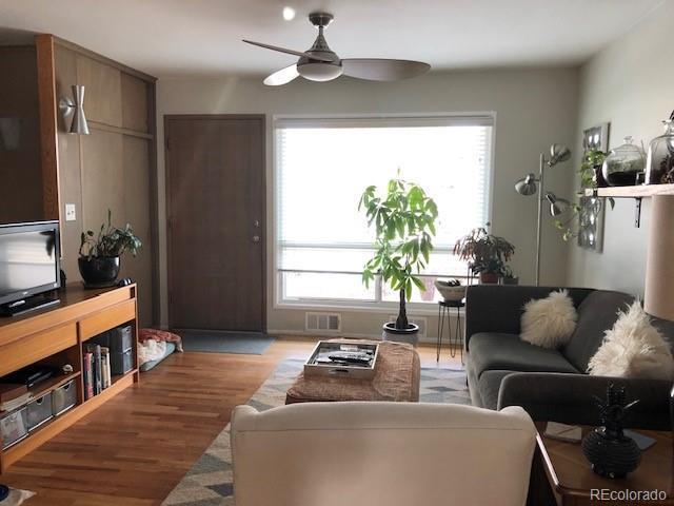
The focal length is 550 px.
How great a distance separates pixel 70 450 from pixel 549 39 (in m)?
3.94

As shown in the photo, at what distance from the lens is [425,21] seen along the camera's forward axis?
343 centimetres

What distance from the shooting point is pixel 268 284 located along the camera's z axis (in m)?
5.30

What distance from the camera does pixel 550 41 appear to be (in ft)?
12.6

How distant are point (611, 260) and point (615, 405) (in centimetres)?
241

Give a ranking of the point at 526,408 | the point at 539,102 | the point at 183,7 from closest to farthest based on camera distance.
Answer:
the point at 526,408 → the point at 183,7 → the point at 539,102

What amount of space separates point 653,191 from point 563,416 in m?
1.03

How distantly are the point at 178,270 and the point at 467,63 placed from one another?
10.7 ft

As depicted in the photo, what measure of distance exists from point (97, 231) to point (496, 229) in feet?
11.2

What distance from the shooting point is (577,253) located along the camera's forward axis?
452 centimetres

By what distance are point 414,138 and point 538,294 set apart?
1.96 metres

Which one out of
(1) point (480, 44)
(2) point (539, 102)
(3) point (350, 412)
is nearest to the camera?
(3) point (350, 412)

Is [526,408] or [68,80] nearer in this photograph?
[526,408]

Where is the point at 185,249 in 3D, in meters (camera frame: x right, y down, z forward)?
(-1.48, -0.04, 5.38)

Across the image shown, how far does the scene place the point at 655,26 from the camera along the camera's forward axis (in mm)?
3143

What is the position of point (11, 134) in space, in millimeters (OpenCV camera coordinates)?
(-2319, -843, 3914)

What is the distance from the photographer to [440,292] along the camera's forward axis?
446 cm

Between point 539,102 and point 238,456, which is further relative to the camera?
point 539,102

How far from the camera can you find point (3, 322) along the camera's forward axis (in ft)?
9.00

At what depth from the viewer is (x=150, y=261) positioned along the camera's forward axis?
534 cm

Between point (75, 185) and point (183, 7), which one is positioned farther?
point (75, 185)

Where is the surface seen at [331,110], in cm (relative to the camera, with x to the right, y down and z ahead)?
(-5, -130, 502)

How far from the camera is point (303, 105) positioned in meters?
5.06
